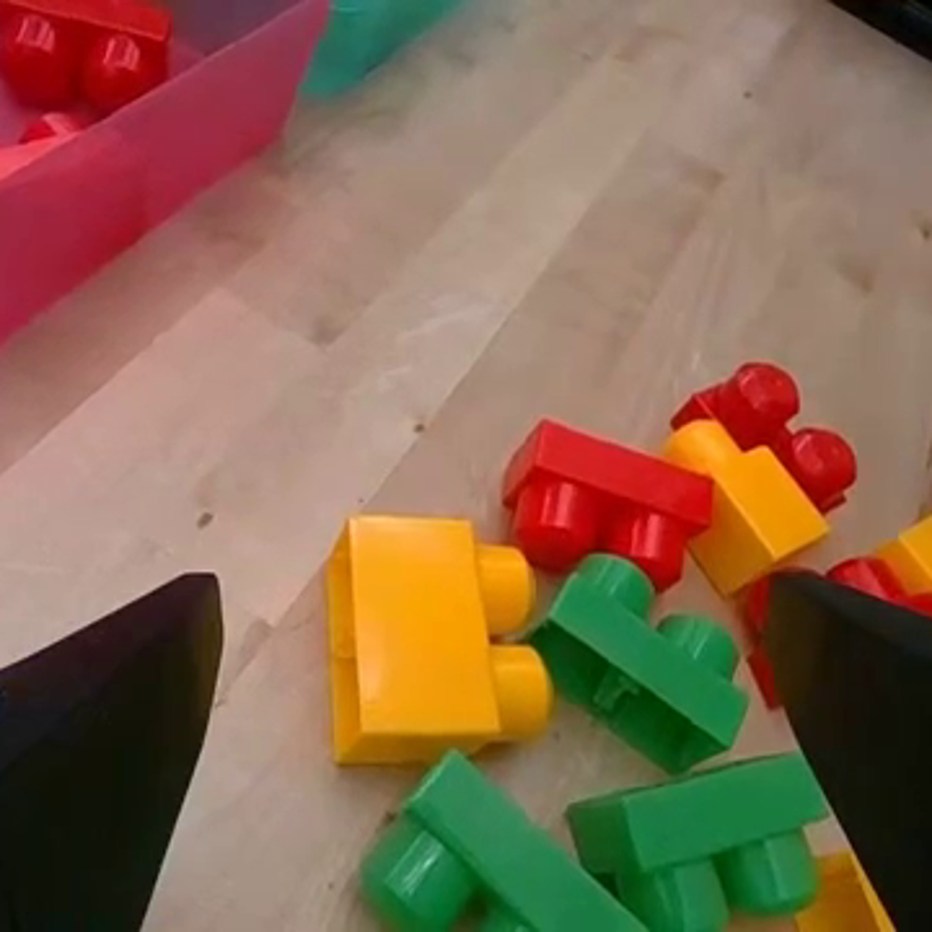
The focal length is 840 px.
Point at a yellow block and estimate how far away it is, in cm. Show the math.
Position in the image: (415, 635)
Endpoints: (433, 518), (443, 751)
Size in pixels = √((443 − 433)² + (751 − 518)²) = 233 px
Physical size ≈ 6.6 cm
Distance from the camera = focal length × physical size ÷ size in pixels = 840 × 6.6 ÷ 233 = 23.8 cm
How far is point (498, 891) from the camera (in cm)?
20.3
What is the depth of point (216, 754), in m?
0.23
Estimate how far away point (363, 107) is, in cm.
39.7
